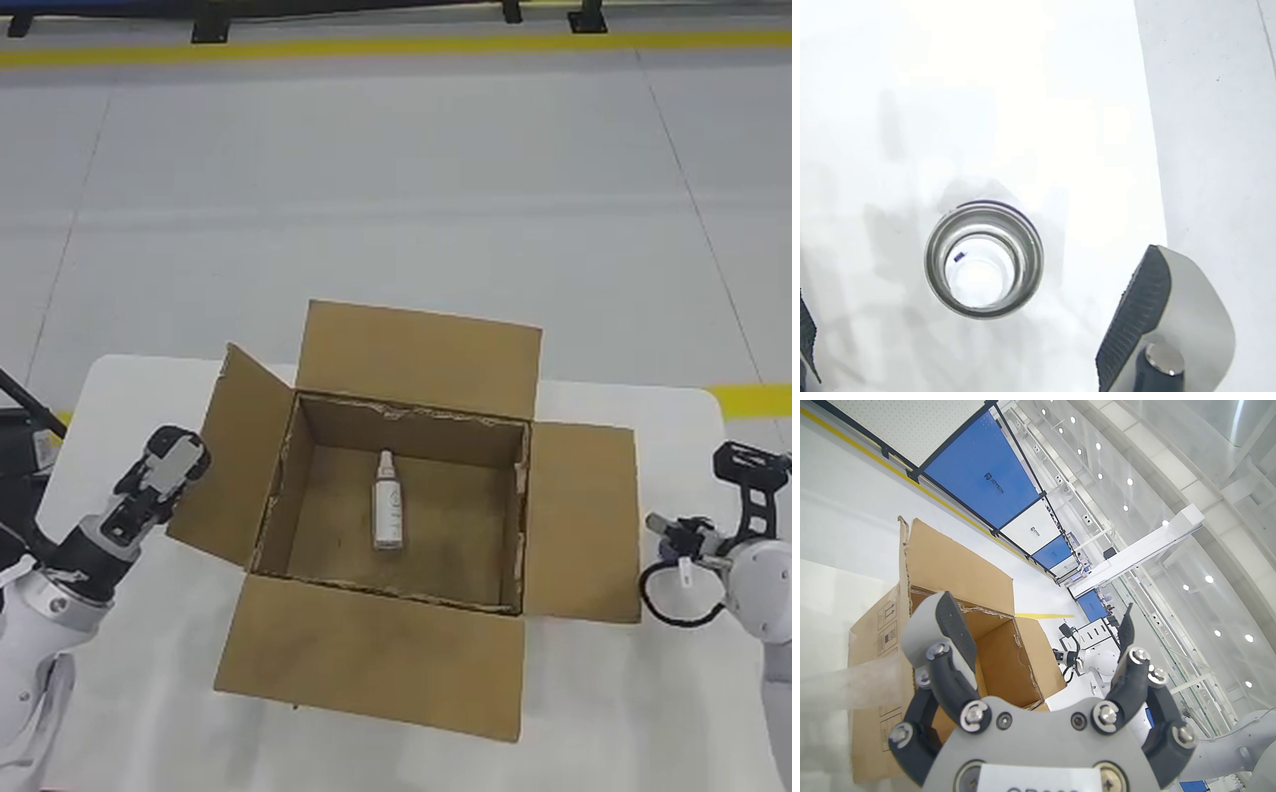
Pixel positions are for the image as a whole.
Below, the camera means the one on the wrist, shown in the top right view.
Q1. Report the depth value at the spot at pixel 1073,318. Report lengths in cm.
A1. 22.1 centimeters.

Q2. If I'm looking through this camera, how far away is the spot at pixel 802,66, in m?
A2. 0.199 meters.

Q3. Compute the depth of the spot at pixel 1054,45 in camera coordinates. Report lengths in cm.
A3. 20.8 centimeters.

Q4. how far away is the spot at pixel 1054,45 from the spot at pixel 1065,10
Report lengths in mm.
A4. 19 millimeters.

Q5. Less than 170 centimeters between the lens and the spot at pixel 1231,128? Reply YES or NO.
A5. YES.

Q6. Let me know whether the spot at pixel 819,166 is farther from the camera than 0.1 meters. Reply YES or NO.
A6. YES.

